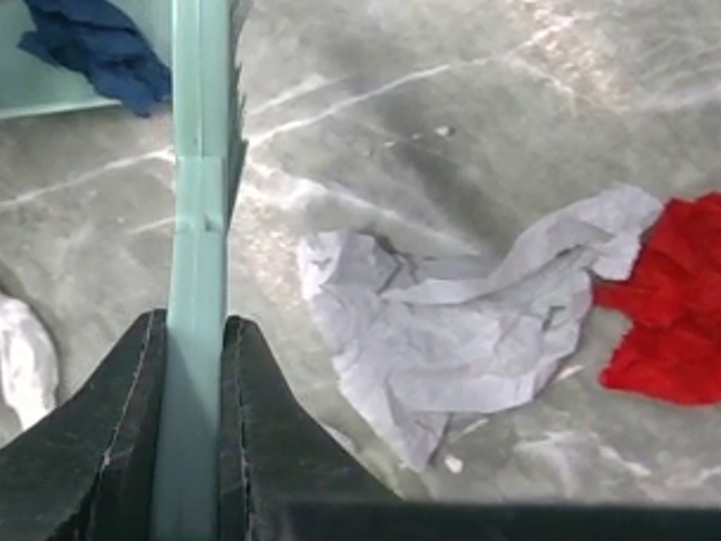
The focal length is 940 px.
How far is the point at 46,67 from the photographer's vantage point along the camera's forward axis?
39.9cm

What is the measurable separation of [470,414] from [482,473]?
0.023 metres

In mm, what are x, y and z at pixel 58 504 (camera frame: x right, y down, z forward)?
(-24, 19, 73)

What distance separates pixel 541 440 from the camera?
363 mm

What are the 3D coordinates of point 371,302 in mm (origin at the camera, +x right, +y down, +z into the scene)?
(3, 12, 364)

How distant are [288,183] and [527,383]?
120 mm

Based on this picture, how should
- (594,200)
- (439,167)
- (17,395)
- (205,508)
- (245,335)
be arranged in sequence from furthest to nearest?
(17,395) → (439,167) → (594,200) → (245,335) → (205,508)

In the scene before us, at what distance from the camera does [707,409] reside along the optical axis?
348 mm

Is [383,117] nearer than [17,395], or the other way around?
[383,117]

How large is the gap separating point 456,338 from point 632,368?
2.40 inches

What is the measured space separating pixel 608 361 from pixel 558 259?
42mm

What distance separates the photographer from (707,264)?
0.320 meters

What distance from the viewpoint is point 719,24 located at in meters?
0.338

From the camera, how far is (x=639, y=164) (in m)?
0.348

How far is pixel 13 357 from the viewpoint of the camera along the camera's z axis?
1.312ft

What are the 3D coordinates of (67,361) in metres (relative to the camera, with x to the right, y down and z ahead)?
(-0.132, 0.041, 0.409)

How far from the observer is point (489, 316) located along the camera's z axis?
35.3cm

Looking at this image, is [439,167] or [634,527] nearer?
[634,527]

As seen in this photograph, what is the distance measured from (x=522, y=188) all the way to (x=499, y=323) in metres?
0.051

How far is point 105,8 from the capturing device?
384 mm

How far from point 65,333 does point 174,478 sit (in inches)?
12.54

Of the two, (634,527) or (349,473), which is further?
(349,473)

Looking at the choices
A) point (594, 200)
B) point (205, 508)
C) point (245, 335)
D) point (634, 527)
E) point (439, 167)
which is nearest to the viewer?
point (634, 527)
